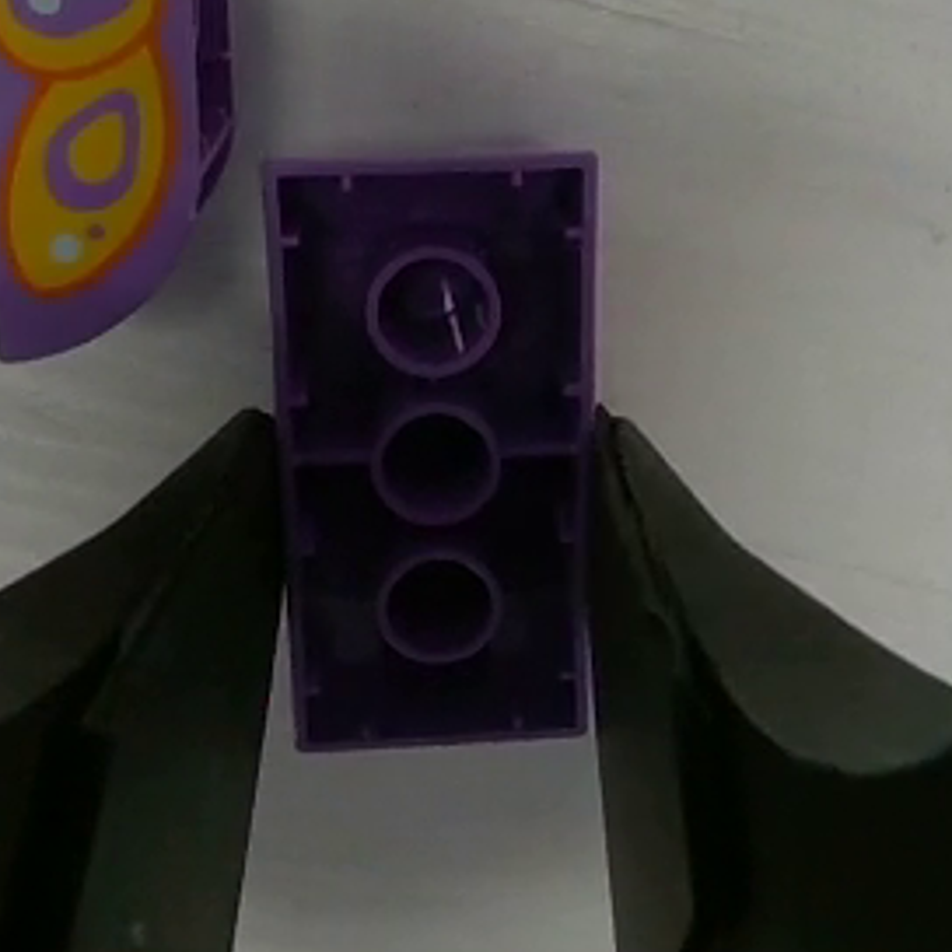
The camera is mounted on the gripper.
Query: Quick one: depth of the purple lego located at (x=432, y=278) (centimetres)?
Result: around 13.4 centimetres
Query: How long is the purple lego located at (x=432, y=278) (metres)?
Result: around 0.061 metres
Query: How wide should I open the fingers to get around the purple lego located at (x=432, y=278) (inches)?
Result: around 1.2 inches
